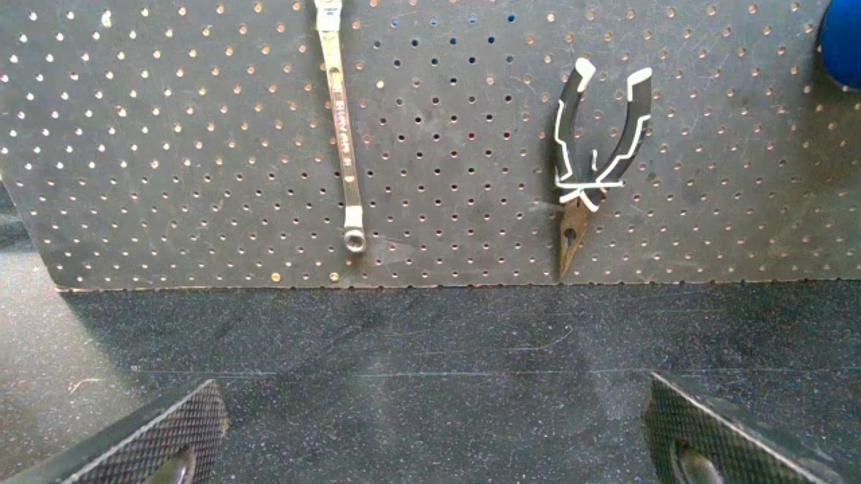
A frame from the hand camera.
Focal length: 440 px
left or right from the gripper to the pegboard located at <176, 160>: left
gripper move to the long wrench located at <342, 121> (L/R, U/D, F/B): left: 0.07 m, up: 0.01 m, forward: 0.24 m
the pegboard located at <176, 160> approach depth from fingertips: 0.25 m
